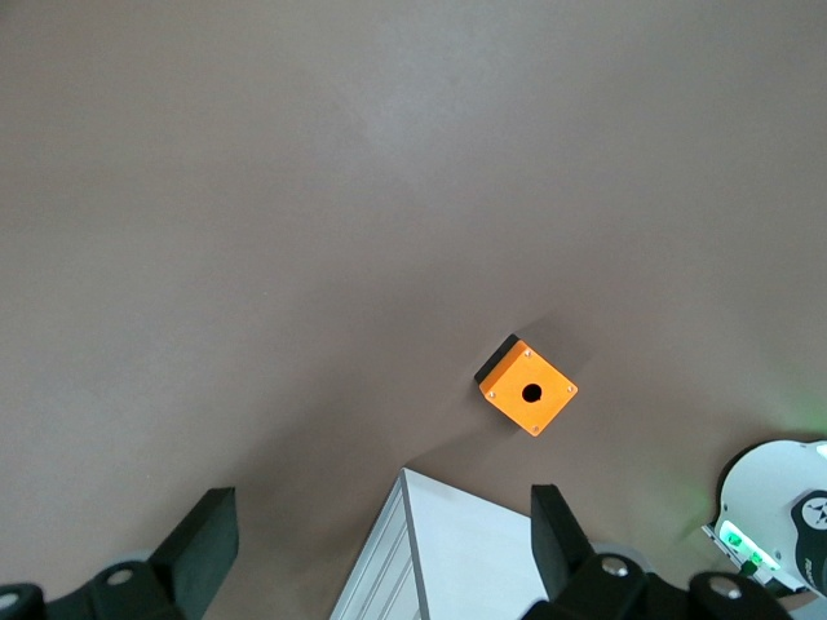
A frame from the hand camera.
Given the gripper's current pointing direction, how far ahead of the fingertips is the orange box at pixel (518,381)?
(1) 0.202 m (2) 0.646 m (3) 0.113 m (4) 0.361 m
4
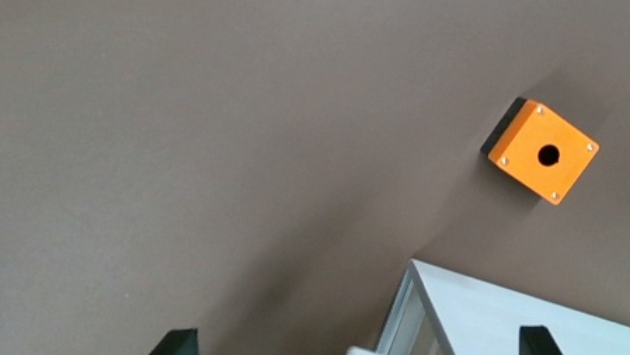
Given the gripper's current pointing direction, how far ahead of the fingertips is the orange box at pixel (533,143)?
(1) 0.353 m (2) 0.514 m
1
